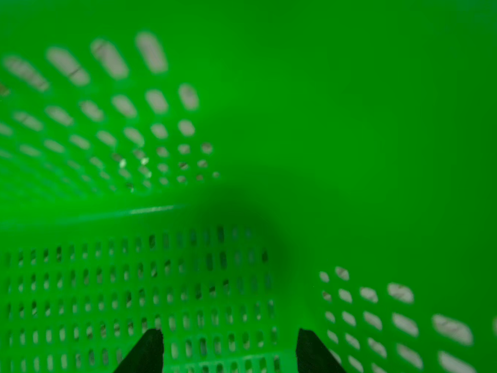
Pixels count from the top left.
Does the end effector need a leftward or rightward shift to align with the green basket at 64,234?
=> Left.
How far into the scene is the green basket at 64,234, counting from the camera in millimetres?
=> 157 mm.
